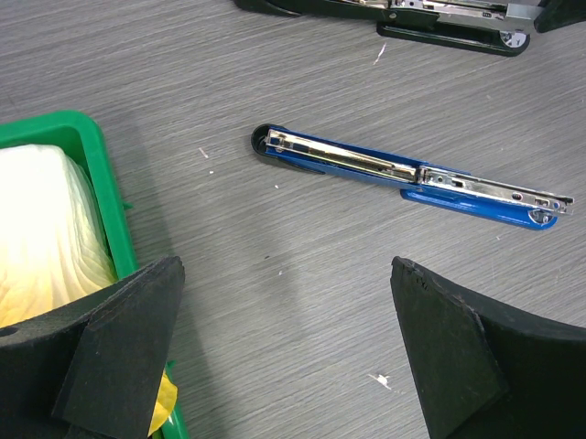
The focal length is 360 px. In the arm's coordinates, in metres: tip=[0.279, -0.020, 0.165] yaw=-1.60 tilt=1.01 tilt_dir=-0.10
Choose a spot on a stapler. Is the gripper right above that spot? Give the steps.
Stapler: at (472, 25)
Where the gripper would land: (267, 267)
Error right in the picture ≈ 0.182 m
Error up in the picture ≈ 0.216 m
Picture right, in the arm's axes = (cos(yaw), sin(yaw)) = (cos(-1.60), sin(-1.60)) = (-0.029, -1.000)
Picture up, in the arm's axes = (-sin(yaw), cos(yaw)) = (1.000, -0.029)
Move = error right × picture right + error up × picture up = 0.182 × (-0.029, -1.000) + 0.216 × (1.000, -0.029) = (0.211, -0.188) m
Goal = tip + move = (0.279, -0.020) + (0.211, -0.188) = (0.490, -0.208) m
Length of the move = √(0.211² + (-0.188)²) = 0.283 m
Lined up (within 0.02 m)? 0.283 ≥ 0.02, so no
